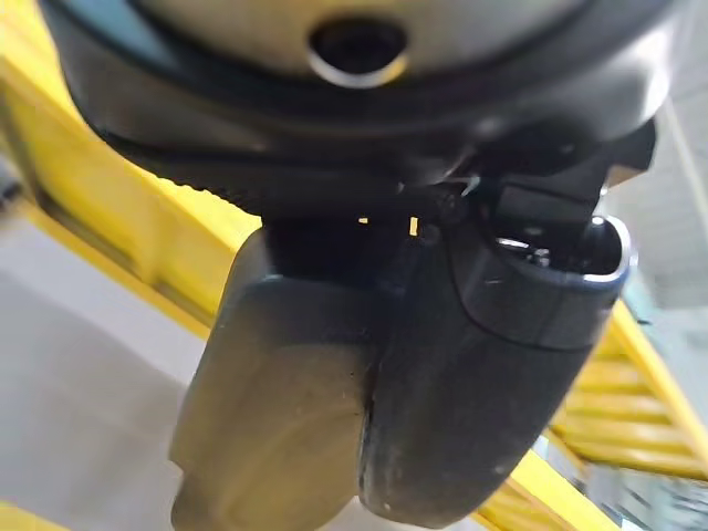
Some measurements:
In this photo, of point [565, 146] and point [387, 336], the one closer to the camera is point [565, 146].
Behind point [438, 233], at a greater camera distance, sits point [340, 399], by 2.1 cm.
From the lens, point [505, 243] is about 6.7 cm away.
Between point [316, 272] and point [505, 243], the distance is 4.4 cm.
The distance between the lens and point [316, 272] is 8.4 cm.
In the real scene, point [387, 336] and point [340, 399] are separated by 2.6 cm, point to point.
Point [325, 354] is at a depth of 8.6 cm.
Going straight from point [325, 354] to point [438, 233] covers 4.1 cm.
